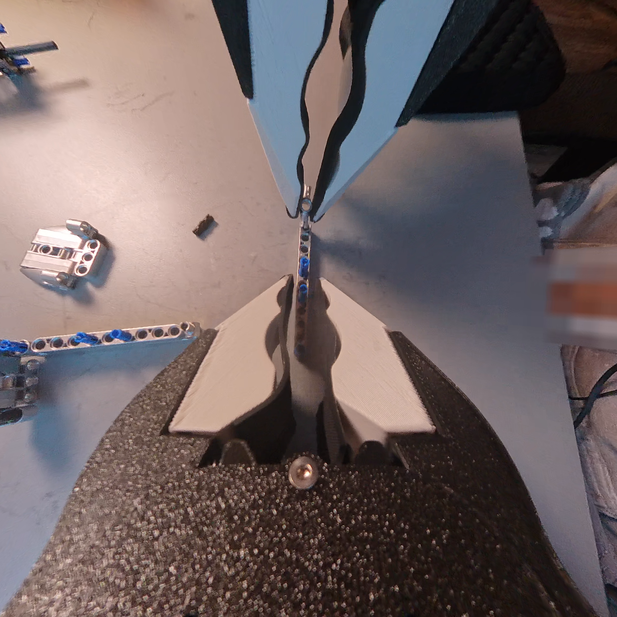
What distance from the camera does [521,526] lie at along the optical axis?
0.048 metres

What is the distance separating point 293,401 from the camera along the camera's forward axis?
147 millimetres

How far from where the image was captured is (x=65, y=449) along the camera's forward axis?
0.432 ft

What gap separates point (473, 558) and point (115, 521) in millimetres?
62

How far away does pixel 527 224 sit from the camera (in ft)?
0.626

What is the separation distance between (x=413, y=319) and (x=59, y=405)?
0.206 meters

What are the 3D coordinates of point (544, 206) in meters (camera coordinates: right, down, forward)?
(0.185, -0.080, 0.203)

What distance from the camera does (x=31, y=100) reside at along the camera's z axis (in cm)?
18.5

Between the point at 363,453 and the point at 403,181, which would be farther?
the point at 403,181

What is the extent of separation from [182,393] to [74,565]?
0.116ft

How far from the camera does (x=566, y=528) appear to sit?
0.459ft

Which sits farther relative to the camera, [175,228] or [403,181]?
[403,181]

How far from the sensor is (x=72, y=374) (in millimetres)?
141

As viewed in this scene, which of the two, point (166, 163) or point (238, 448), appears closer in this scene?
point (238, 448)

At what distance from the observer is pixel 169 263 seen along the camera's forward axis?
6.40 inches

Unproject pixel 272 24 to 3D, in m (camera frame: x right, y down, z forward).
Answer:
(-0.012, -0.092, 0.084)

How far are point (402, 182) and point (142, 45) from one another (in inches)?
9.20
